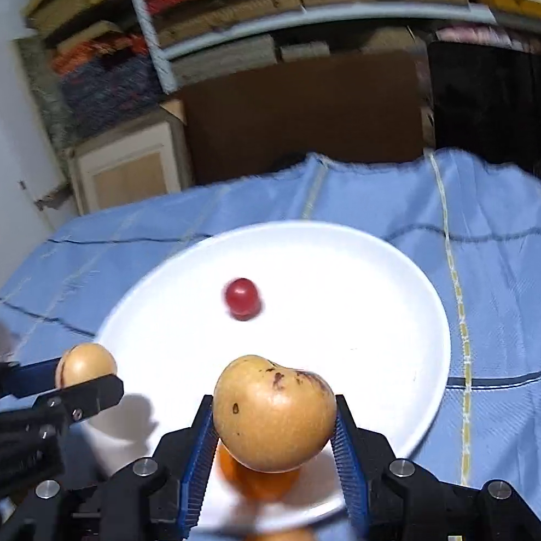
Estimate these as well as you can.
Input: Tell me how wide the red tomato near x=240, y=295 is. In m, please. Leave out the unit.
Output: 0.026
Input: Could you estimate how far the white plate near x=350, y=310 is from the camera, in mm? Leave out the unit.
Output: 249
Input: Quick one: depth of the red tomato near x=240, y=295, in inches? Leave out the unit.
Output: 10.2
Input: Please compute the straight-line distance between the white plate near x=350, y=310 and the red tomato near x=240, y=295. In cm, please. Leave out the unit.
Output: 8.4
